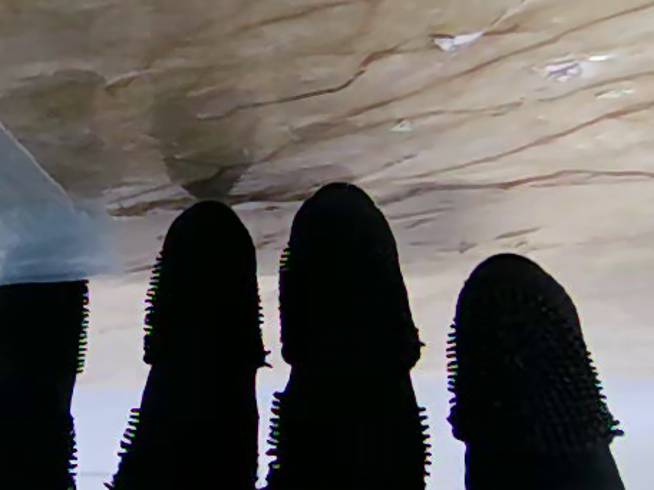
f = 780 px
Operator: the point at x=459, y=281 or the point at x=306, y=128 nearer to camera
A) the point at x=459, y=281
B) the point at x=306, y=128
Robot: B)
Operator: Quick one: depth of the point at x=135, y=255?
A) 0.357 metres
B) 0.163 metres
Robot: B)
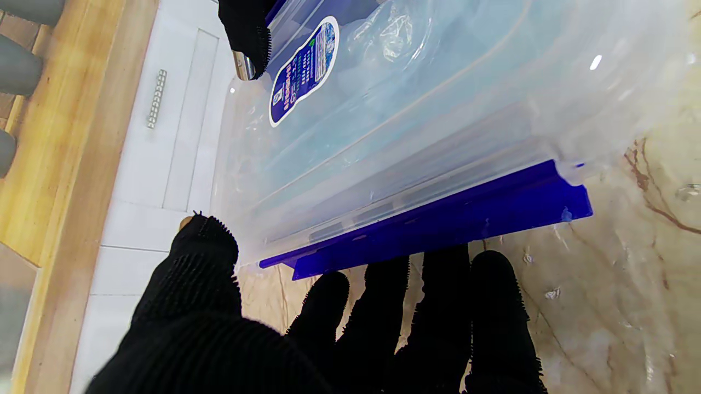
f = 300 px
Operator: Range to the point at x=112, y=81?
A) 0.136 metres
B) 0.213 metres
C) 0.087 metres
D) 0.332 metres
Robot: D)
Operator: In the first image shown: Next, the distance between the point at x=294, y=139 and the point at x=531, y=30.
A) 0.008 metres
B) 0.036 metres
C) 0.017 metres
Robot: B)
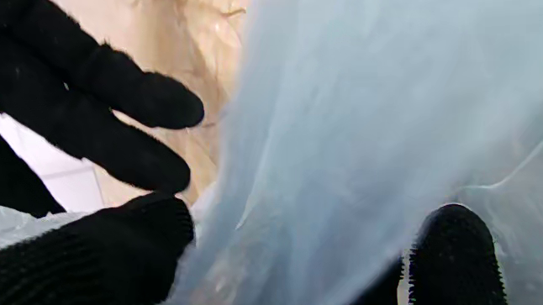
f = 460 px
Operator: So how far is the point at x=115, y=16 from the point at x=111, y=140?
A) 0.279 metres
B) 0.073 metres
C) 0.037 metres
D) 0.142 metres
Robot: A)
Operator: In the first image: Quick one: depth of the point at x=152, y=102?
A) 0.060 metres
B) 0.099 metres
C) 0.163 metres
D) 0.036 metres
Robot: B)
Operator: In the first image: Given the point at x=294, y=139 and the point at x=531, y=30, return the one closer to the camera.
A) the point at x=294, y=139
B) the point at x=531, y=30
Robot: B)
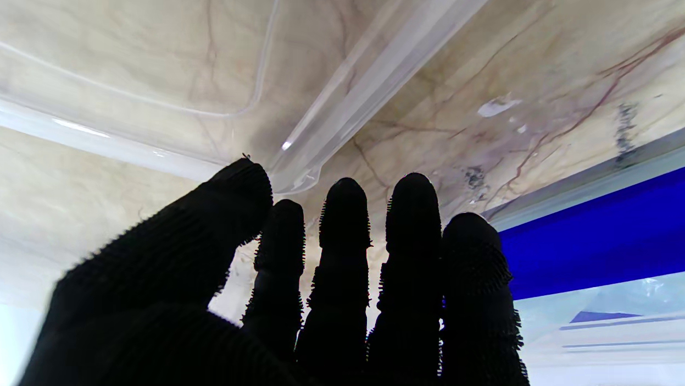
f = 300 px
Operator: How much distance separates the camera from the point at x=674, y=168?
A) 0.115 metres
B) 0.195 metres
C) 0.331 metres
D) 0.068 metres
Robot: A)
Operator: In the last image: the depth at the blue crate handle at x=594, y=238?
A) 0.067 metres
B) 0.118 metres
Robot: B)
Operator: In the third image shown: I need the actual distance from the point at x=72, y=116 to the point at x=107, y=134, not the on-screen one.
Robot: 0.013 metres
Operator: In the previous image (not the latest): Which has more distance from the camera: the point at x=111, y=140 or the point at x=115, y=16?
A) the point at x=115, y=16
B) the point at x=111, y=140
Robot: A)
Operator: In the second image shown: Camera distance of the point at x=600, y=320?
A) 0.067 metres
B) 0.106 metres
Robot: B)
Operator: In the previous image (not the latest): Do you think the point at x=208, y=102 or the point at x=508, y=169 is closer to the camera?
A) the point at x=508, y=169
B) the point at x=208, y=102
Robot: A)
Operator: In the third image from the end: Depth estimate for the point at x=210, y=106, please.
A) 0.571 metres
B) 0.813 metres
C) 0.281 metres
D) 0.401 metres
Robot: D)
